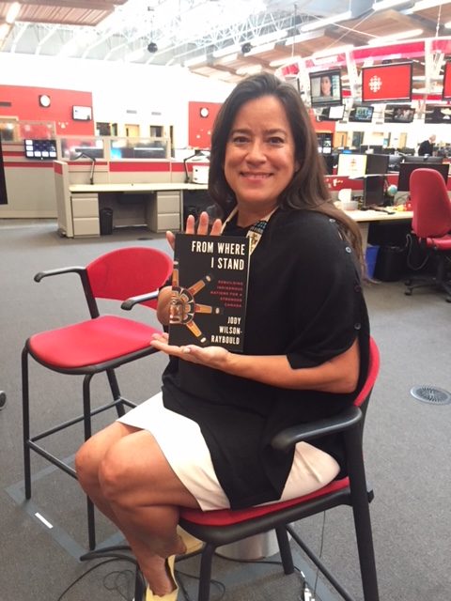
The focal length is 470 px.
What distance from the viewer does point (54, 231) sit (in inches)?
262

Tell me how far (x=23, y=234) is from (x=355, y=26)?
7.34 meters

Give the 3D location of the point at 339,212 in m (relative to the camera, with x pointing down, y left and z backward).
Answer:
(-0.20, -0.26, -1.06)

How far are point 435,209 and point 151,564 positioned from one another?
385 centimetres

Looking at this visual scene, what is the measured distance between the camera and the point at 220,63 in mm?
13883

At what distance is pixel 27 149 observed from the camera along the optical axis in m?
7.13

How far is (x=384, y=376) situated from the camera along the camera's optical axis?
2.71 metres

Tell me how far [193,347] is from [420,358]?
7.95 feet

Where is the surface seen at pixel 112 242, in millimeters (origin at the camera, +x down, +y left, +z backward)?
(-756, 1481, -6090)

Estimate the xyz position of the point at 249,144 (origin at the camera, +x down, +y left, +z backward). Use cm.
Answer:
(-36, -5, -106)

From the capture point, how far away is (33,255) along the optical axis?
5.29m

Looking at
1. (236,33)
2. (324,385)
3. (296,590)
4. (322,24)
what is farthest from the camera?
(236,33)

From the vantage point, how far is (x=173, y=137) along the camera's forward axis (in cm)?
1291

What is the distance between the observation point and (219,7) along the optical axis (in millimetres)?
9609

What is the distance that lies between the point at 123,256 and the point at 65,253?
3.89 metres

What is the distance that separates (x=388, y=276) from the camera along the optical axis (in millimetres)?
4695

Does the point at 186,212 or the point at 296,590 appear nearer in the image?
the point at 296,590

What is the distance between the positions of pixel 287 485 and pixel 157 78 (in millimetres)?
15222

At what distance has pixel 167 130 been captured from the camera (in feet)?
34.9

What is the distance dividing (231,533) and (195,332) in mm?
401

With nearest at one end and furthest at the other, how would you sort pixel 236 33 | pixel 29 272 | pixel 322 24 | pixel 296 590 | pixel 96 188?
pixel 296 590
pixel 29 272
pixel 96 188
pixel 322 24
pixel 236 33

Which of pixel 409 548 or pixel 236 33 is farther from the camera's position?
pixel 236 33

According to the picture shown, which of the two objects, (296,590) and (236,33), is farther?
(236,33)
